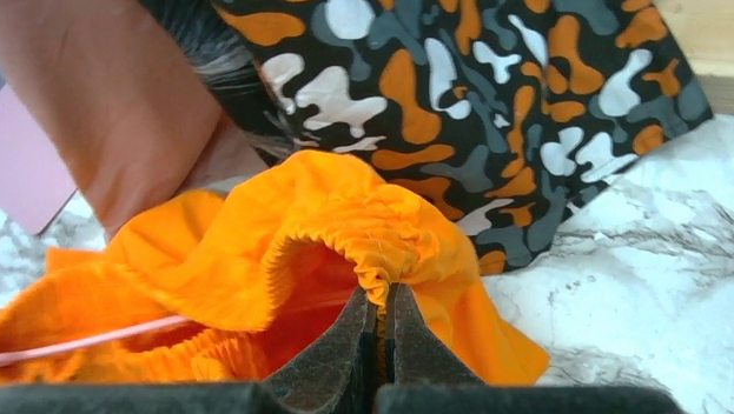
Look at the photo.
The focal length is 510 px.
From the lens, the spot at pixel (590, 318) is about 391 millimetres away.
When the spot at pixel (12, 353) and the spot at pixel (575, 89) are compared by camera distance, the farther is the spot at pixel (575, 89).
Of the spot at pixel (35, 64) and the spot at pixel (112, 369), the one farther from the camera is the spot at pixel (35, 64).
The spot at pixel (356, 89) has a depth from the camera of 286 millimetres.
